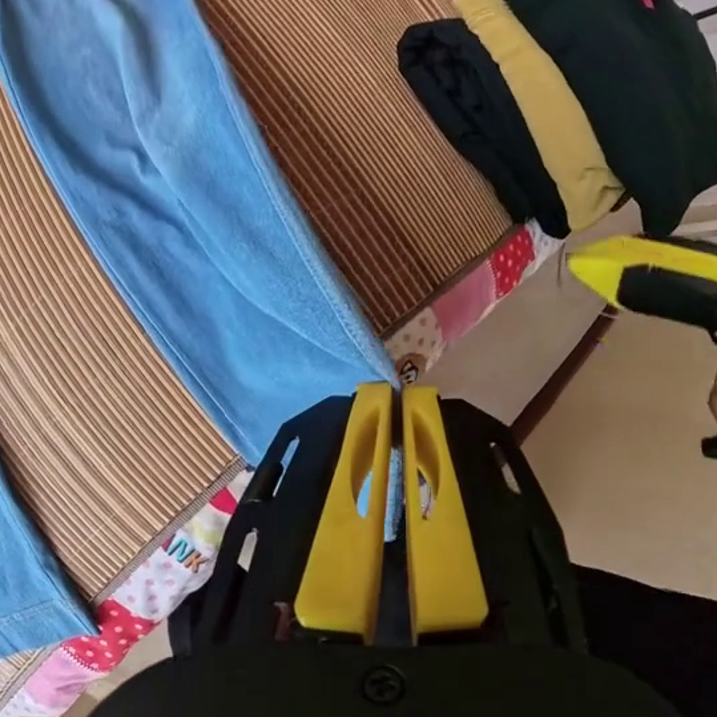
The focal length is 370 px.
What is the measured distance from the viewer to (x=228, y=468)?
34.1 centimetres

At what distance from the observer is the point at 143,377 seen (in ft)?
0.980

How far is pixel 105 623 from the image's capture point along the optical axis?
0.311 metres

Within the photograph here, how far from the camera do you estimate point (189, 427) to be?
325 millimetres

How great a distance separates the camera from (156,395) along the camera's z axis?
306 mm

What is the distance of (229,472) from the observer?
0.341 meters
